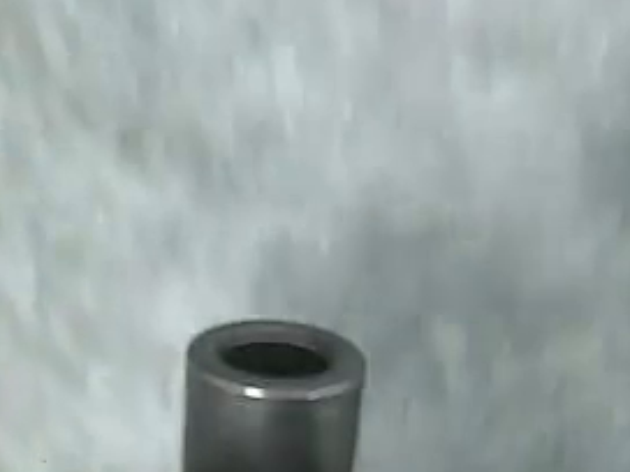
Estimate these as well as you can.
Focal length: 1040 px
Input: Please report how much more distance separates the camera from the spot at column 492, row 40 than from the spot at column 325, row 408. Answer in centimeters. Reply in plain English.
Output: The difference in camera distance, the spot at column 492, row 40 minus the spot at column 325, row 408, is 4.9 cm.
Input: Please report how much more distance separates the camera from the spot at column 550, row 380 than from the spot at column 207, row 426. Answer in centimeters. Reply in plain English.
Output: The difference in camera distance, the spot at column 550, row 380 minus the spot at column 207, row 426, is 4.8 cm.
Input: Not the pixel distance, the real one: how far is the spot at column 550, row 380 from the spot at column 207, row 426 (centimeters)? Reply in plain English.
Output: The Euclidean distance from the spot at column 550, row 380 to the spot at column 207, row 426 measures 6.6 cm.
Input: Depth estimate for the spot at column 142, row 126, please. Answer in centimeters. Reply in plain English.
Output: The camera sees the spot at column 142, row 126 at a depth of 14.6 cm.
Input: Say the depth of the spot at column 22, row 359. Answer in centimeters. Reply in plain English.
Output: The depth at the spot at column 22, row 359 is 14.6 cm.
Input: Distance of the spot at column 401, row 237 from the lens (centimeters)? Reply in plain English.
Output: Relative to the camera, the spot at column 401, row 237 sits at a depth of 14.9 cm.
